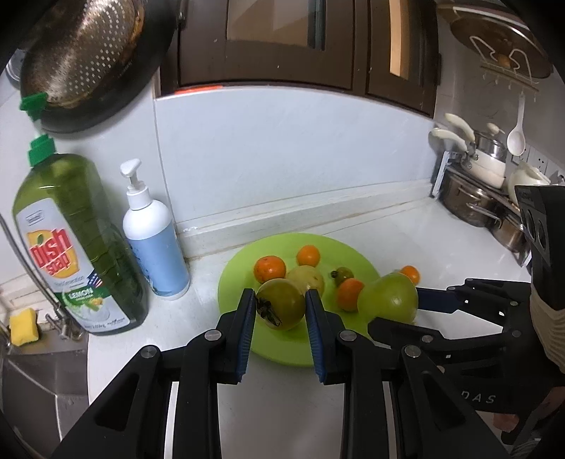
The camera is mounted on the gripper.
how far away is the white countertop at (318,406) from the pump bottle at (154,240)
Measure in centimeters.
Around 24.0 cm
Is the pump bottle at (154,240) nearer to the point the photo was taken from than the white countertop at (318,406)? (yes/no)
No
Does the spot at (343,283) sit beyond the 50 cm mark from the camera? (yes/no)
No
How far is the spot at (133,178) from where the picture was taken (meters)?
Around 0.176 m
